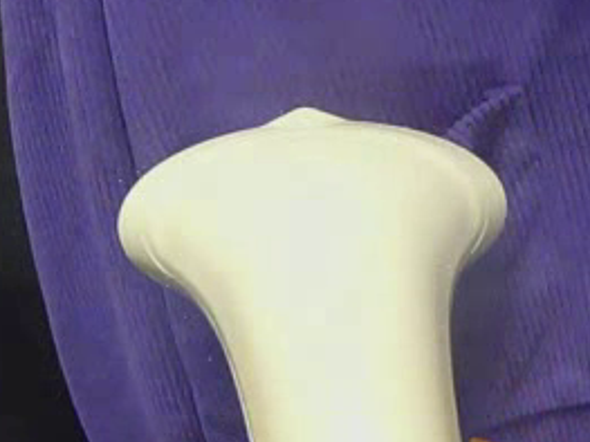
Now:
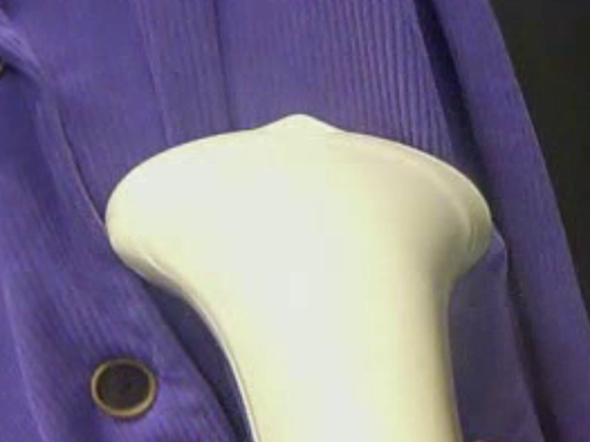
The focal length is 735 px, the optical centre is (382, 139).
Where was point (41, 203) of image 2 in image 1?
out of view
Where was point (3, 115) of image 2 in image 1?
out of view
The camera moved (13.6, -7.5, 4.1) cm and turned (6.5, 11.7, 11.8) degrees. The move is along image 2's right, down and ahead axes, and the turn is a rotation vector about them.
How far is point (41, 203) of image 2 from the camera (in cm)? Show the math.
In image 1: out of view, so can't triangulate
Estimated depth ≈ 18.2 cm
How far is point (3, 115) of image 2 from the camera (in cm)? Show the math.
In image 1: out of view, so can't triangulate
Estimated depth ≈ 17.8 cm
